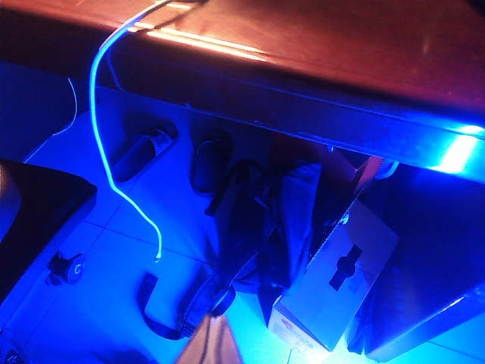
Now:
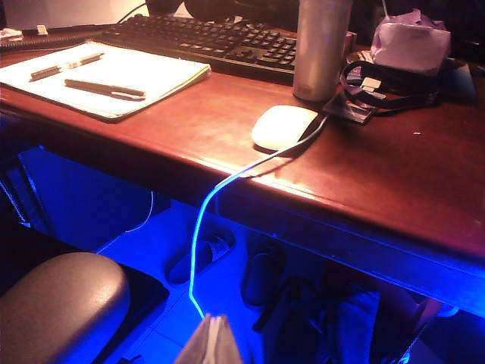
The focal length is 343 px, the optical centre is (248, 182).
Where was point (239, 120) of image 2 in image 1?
out of view
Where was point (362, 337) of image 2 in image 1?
[304, 205]
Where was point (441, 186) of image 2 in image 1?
[376, 23]
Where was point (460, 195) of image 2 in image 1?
[396, 31]
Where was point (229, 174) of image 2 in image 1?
[114, 28]
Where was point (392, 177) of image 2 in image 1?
[320, 17]
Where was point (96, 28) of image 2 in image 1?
out of view
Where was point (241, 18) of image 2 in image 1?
out of view
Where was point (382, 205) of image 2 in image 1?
[307, 51]
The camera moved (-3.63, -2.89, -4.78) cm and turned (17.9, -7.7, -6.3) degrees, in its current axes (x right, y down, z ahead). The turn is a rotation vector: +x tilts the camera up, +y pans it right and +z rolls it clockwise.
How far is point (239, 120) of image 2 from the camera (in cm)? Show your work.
Match in image 1: out of view, so can't triangulate
Depth by eye ≈ 45.2 cm
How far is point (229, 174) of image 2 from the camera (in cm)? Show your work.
Match in image 1: (114, 28)
Lens distortion: small
Without the rotation = (114, 28) rotated by (-17.9, 7.7, 6.3) degrees = (184, 138)
Shift in x = 184 − 229 = -45 px
Pixels from centre = 184 − 248 = -64 px
Depth = (focal length × move right − pixels from centre × move ahead) ÷ shift = (343 × (-3.63) − (-64) × (-4.78)) ÷ (-45) = (-1245.09 − 305.92) ÷ (-45) = -1551.01 ÷ (-45) = 34.5 cm
